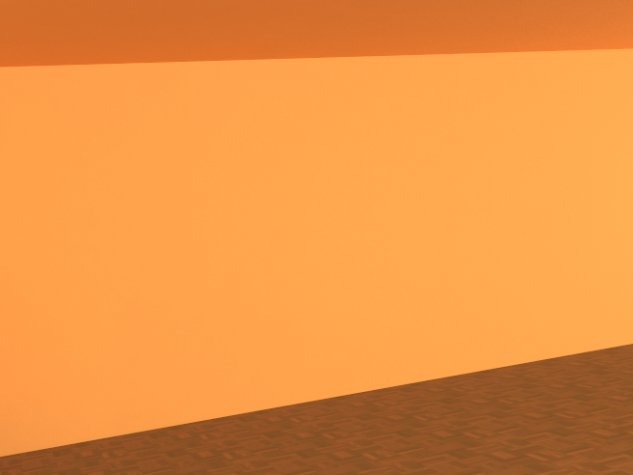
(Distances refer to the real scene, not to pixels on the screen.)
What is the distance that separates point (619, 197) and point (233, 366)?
2.47 m

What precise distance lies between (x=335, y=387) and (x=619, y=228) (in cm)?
197

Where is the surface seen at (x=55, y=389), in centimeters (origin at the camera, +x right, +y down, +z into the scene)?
(-118, 69, 385)

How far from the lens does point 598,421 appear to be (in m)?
3.20

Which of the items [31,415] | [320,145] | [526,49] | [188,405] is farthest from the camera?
[526,49]

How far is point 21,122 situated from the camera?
3.85 m

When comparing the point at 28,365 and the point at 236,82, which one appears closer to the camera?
the point at 28,365

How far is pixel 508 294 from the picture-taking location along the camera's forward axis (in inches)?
184

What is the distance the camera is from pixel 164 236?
13.3 feet

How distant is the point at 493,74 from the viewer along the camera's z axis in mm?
4710

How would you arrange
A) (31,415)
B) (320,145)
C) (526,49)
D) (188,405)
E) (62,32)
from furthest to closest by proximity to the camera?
(526,49) → (320,145) → (188,405) → (31,415) → (62,32)

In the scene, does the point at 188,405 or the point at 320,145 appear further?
the point at 320,145

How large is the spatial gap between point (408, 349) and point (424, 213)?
28.4 inches

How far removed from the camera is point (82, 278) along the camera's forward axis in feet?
12.8

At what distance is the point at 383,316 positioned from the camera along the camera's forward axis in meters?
4.42

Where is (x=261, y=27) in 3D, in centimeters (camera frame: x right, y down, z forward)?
(-23, -89, 364)

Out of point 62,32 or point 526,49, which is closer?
point 62,32

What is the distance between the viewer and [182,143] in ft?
13.5

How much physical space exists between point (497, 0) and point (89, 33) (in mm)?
1688

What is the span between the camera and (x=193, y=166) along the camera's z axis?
4.11 metres

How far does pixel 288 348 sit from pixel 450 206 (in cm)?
117

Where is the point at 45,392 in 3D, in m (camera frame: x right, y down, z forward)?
(-1.22, 0.70, 3.83)

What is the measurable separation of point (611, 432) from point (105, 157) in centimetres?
247
